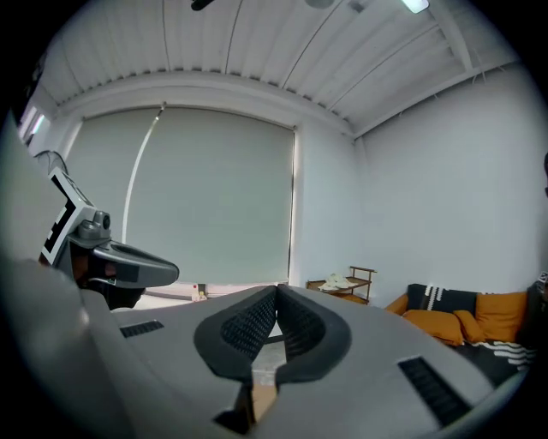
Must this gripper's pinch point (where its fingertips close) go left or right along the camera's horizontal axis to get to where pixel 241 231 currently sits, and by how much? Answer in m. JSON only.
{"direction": "left", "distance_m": 0.377}

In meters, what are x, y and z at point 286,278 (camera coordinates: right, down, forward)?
(0.148, 0.774, 1.586)

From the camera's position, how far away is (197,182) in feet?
4.251

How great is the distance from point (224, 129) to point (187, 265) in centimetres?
171.5

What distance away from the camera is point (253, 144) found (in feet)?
5.155

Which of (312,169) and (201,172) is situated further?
(312,169)

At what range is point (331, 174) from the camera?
1.687 meters

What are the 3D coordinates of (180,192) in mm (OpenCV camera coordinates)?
(-1039, -286, 1220)

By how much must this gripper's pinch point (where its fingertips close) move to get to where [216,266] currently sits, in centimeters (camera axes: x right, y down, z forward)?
(-63.4, 46.7, 118.6)

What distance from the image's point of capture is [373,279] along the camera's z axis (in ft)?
5.220

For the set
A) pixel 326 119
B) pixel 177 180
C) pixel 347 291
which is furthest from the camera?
pixel 326 119

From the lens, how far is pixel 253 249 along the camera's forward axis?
146.2 cm

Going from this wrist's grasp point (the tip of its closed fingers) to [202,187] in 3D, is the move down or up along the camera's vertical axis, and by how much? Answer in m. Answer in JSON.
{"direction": "up", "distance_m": 0.401}

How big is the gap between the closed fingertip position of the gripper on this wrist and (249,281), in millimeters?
1498

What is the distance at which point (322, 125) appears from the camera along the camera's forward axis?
5.714ft

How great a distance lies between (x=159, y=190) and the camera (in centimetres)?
113.5

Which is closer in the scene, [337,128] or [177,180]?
[177,180]

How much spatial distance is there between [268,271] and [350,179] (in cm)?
183.5

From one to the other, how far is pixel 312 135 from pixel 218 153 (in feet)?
4.235

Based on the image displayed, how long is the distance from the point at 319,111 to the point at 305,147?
0.804 meters

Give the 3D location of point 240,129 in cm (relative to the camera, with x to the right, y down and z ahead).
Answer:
(-47.1, -120.0, 152.1)

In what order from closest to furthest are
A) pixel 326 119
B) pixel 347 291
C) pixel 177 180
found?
1. pixel 177 180
2. pixel 347 291
3. pixel 326 119

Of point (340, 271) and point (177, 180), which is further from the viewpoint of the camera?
point (340, 271)

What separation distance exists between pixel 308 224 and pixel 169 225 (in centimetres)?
154.9

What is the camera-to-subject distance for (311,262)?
1457 millimetres

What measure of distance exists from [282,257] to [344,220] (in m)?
1.021

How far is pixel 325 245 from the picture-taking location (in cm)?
155.2
